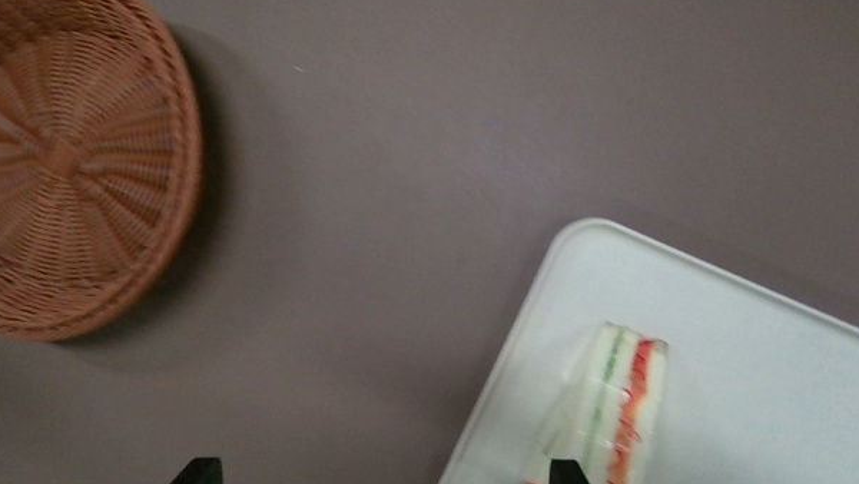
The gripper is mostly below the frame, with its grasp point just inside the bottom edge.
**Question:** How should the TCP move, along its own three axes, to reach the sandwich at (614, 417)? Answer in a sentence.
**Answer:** The fingertips will meet the sandwich at (614, 417) after a gripper-frame move of 13.2 cm to the right, 6.4 cm down and 18.9 cm forward.

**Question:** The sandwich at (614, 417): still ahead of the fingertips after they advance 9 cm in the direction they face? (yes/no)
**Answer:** Yes

